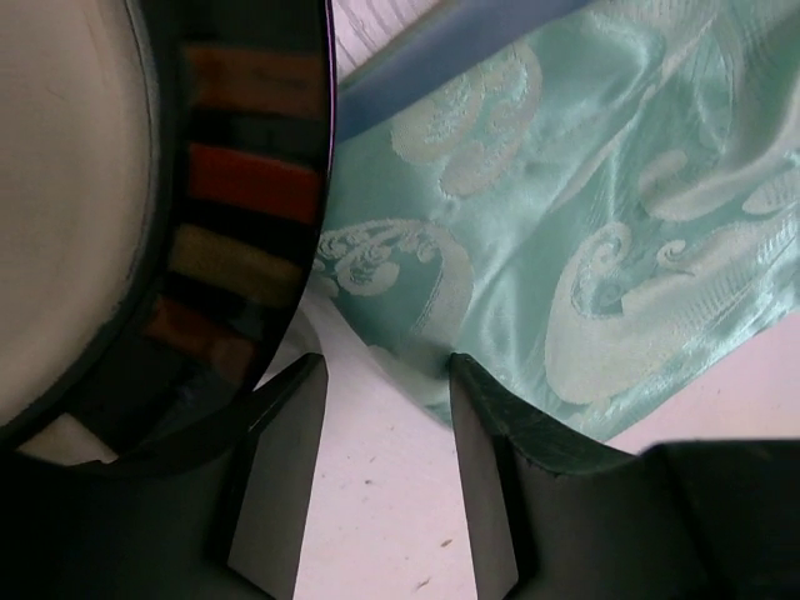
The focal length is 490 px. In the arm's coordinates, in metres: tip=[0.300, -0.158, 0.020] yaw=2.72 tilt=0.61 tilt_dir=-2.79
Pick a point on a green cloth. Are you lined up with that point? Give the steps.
Green cloth: pixel (573, 219)
Spot straight below the gripper: (384, 360)
Error right in the image ≈ 0.072 m
Error up in the image ≈ 0.033 m
Image right, in the arm's axes = (cos(yaw), sin(yaw)) = (cos(2.72), sin(2.72)) = (-0.912, 0.409)
Image up, in the arm's axes = (-sin(yaw), cos(yaw)) = (-0.409, -0.912)
Move = error right · image right + error up · image up = 0.072 · (-0.912, 0.409) + 0.033 · (-0.409, -0.912) = (-0.079, -0.001) m
Target = tip + move = (0.300, -0.158) + (-0.079, -0.001) = (0.221, -0.159) m
Distance to move = √((-0.079)² + (-0.001)²) = 0.079 m
Lined up (within 0.02 m)? 0.079 ≥ 0.02, so no
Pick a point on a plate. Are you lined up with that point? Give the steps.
Plate: pixel (165, 221)
Spot straight below the gripper: (384, 360)
Error right in the image ≈ -0.051 m
Error up in the image ≈ 0.053 m
Image right, in the arm's axes = (cos(yaw), sin(yaw)) = (cos(2.72), sin(2.72)) = (-0.912, 0.409)
Image up, in the arm's axes = (-sin(yaw), cos(yaw)) = (-0.409, -0.912)
Move = error right · image right + error up · image up = -0.051 · (-0.912, 0.409) + 0.053 · (-0.409, -0.912) = (0.025, -0.069) m
Target = tip + move = (0.300, -0.158) + (0.025, -0.069) = (0.325, -0.227) m
Distance to move = √(0.025² + (-0.069)²) = 0.073 m
Lined up (within 0.02 m)? 0.073 ≥ 0.02, so no
